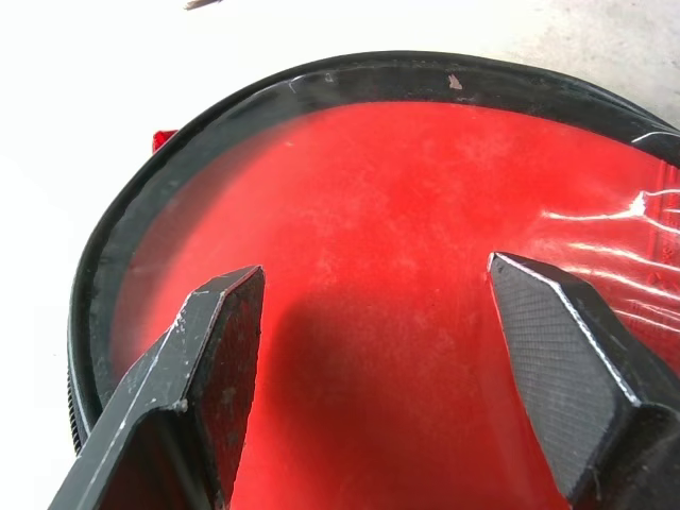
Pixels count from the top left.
Is the point at (x=393, y=157) nearer to the point the photo was taken from than the point at (x=371, y=300)?
[A] Yes
[B] No
[B] No
What's the camera depth reading for the point at (x=333, y=381)?
[A] 376 millimetres
[B] 103 millimetres
[C] 54 millimetres
[D] 196 millimetres
[B] 103 millimetres
How far back from the lens is the point at (x=198, y=340)?
[A] 95 millimetres
[B] 139 millimetres
[C] 64 millimetres
[C] 64 millimetres
What's the depth to the point at (x=106, y=235)?
[A] 123 millimetres
[B] 66 millimetres
[A] 123 millimetres
How far does the point at (x=299, y=291) lie from the point of view of this shot?
[A] 116 millimetres
[B] 31 millimetres
[C] 16 millimetres
[D] 60 millimetres
[A] 116 millimetres
Where along the depth axis is the point at (x=258, y=248), counting from the camera?
[A] 66 millimetres
[B] 444 millimetres
[C] 234 millimetres
[D] 124 millimetres
[D] 124 millimetres
Measure the point at (x=106, y=235) to the point at (x=333, y=381), straight line.
[A] 290 millimetres
[B] 80 millimetres
[C] 152 millimetres
[B] 80 millimetres
